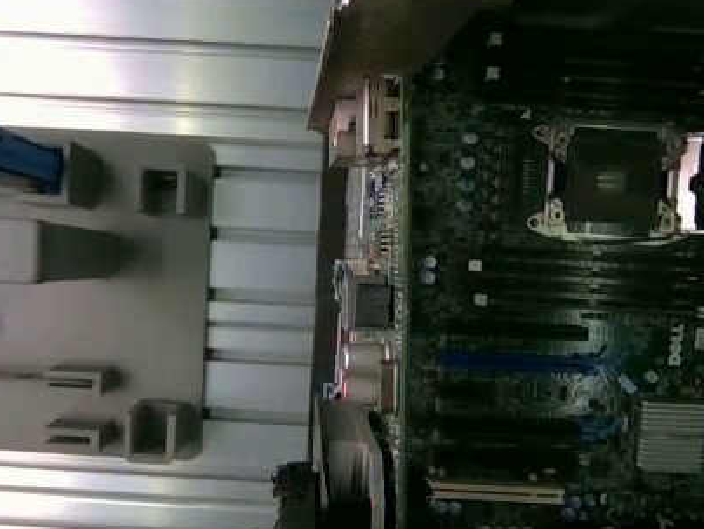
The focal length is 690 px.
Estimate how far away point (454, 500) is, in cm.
43.2
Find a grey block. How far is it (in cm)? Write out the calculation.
Pixel: (166, 428)
Edge pixels: (163, 401), (163, 462)
Apparent span = 462 - 401 = 61 px
Physical span: about 3.9 cm
Depth = focal length * physical span / apparent span = 690 * 3.9 / 61 = 44.1 cm
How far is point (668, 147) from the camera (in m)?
0.421
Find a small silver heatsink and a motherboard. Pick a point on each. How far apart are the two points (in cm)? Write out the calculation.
Small silver heatsink: at (671, 425), depth: about 42.9 cm
Motherboard: at (602, 207), depth: about 42.4 cm
Offset in the image plane: about 14.4 cm
Depth offset = 42.9 - 42.4 = 0.5 cm
Straight-line distance = sqrt(offset in the image plane^2 + depth offset^2) = sqrt(14.4^2 + 0.5^2) = 14.4 cm
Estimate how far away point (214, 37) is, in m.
0.440
